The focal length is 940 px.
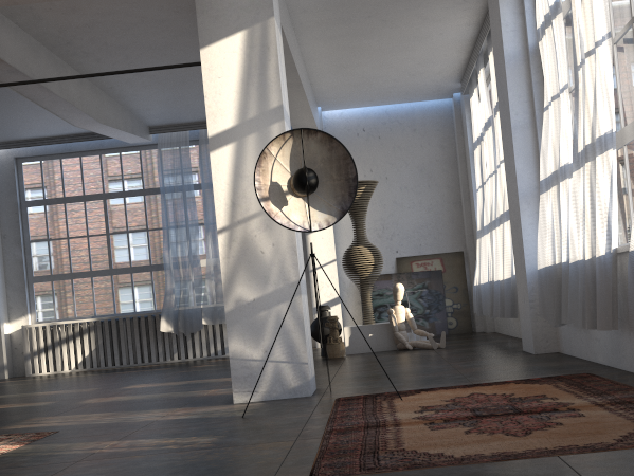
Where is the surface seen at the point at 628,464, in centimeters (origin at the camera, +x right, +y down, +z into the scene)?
(108, 79, 317)

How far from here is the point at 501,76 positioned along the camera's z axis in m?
9.48

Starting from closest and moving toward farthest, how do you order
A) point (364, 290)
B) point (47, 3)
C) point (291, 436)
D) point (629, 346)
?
1. point (291, 436)
2. point (629, 346)
3. point (47, 3)
4. point (364, 290)

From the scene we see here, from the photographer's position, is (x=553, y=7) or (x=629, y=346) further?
(x=553, y=7)

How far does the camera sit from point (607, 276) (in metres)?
5.98

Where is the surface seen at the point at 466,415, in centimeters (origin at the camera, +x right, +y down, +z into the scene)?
(79, 94, 490)

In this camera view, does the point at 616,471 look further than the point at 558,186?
No

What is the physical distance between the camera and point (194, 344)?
15.7m

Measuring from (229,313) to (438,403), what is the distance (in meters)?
2.08

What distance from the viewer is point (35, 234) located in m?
16.3

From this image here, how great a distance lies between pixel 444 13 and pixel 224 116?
484 cm

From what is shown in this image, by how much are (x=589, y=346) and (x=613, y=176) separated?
182 centimetres

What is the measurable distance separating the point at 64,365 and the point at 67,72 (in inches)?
230

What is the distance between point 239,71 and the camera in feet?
23.6

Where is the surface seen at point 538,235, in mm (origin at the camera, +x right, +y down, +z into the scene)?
(2012, -24, 8452)

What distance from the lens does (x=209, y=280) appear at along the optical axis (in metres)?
15.5

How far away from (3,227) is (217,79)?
407 inches

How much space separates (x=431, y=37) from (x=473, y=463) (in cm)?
931

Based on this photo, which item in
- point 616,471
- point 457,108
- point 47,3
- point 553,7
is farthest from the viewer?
point 457,108

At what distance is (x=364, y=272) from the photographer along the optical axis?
12.7m

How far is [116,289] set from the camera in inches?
637

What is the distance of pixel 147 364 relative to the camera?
15718 mm

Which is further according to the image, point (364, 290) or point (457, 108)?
point (457, 108)
